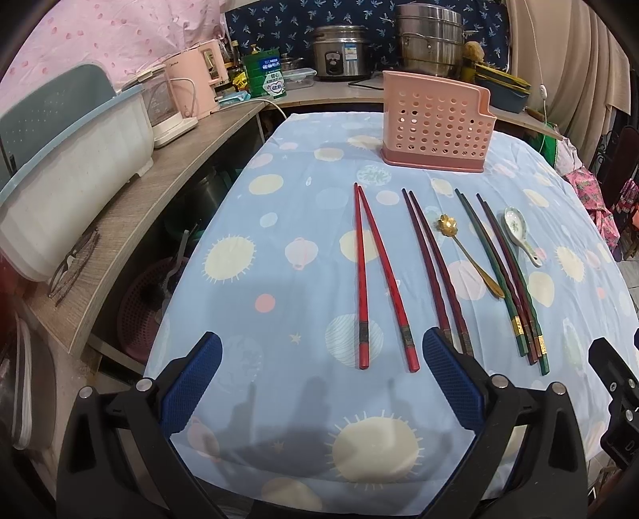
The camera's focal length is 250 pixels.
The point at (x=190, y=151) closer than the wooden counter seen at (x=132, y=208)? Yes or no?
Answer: No.
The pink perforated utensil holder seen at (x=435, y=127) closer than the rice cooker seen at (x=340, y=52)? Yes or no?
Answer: Yes.
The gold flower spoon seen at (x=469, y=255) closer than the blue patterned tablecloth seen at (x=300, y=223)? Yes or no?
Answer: Yes.
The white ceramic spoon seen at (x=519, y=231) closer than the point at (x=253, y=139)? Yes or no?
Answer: Yes.
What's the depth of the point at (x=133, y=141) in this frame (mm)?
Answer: It's roughly 312 millimeters from the lens.
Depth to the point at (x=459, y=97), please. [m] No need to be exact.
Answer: About 0.25 meters.
